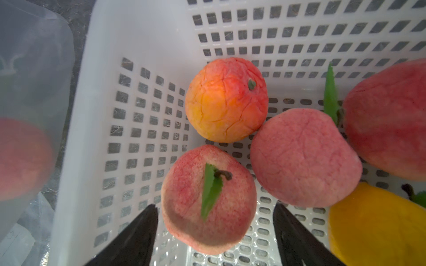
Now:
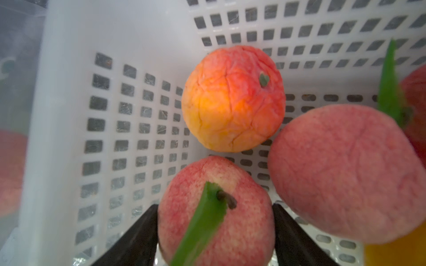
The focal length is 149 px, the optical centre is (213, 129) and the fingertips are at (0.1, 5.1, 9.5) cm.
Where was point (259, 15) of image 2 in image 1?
[249, 35]
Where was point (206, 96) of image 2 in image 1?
[208, 94]
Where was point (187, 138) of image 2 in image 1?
[186, 132]
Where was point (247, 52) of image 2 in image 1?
[239, 62]
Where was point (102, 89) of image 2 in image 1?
[125, 86]
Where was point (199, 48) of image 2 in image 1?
[200, 57]
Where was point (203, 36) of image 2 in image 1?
[204, 48]
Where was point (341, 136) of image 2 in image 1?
[294, 128]
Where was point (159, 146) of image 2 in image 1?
[164, 137]
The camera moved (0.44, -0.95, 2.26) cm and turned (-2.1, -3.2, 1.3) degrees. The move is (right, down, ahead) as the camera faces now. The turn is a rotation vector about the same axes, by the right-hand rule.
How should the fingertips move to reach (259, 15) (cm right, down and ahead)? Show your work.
In image 1: (249, 35)
Lens distortion: small
Without the rotation = (249, 35) rotated by (2.1, 3.2, -1.3) degrees = (257, 25)
Parallax in y = 25 - 15 = 10 px
Pixels from centre = 25 - 129 = -104 px
Depth = (focal length * move down - pixels from centre * move ahead) / parallax = (149 * (-0.95) - (-104) * 2.26) / 10 = (-141.55 - (-235.04)) / 10 = 93.49 / 10 = 9.3 cm
Right of the camera ≈ 2.9 cm
Down from the camera ≈ -6.6 cm
From the fingertips = (right, down, depth) - fingertips = (2.9, -6.6, 9.3) - (0.1, 5.1, 9.5) = (2.8, -11.7, -0.2) cm
Between the fingers? no
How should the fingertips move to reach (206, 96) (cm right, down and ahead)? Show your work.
In image 1: (208, 94)
Lens distortion: small
Without the rotation = (208, 94) rotated by (2.1, 3.2, -1.3) degrees = (215, 88)
Parallax in x = 215 - 206 = 9 px, too small to triangulate
Estimated depth ≈ 7.6 cm
Right of the camera = (x - centre x) * depth / focal length = (206 - 213) * 7.6 / 149 = -0.4 cm
Down from the camera = (y - centre y) * depth / focal length = (96 - 129) * 7.6 / 149 = -1.7 cm
From the fingertips = (right, down, depth) - fingertips = (-0.4, -1.7, 7.6) - (0.1, 5.1, 9.5) = (-0.5, -6.8, -1.9) cm
Between the fingers? no
